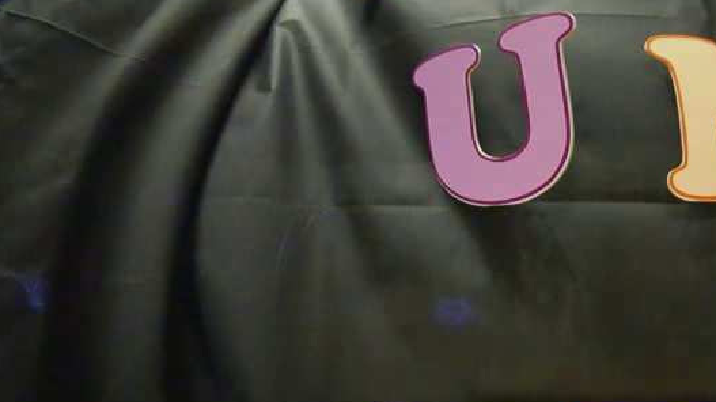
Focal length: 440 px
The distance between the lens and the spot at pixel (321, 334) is 25.2 inches.
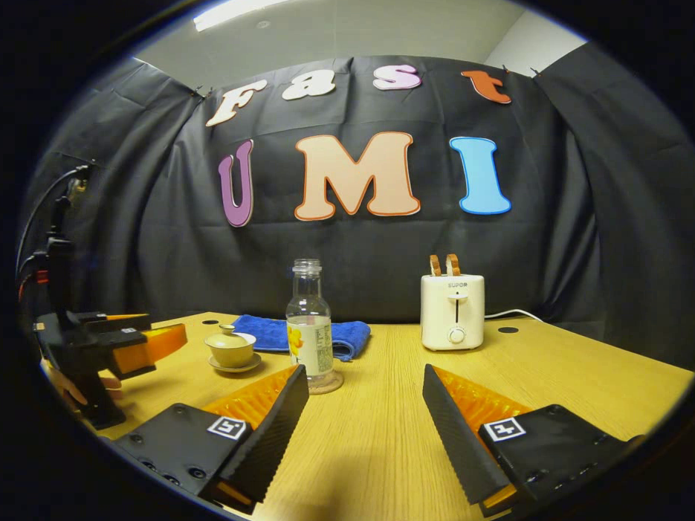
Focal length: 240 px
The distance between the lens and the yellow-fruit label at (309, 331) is 11.7 inches.
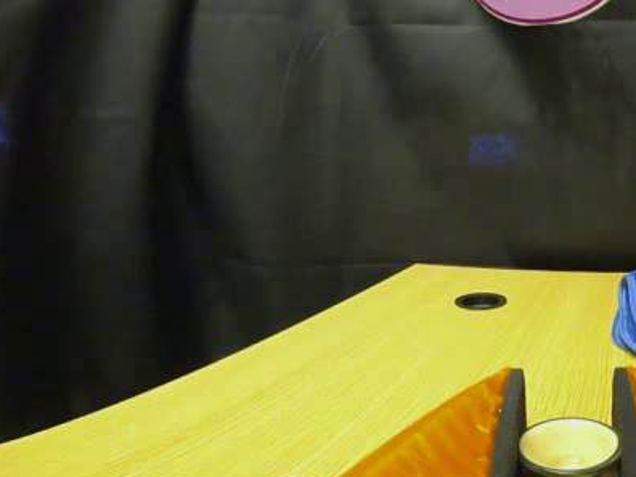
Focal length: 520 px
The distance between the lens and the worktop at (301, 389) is 13.6 inches.
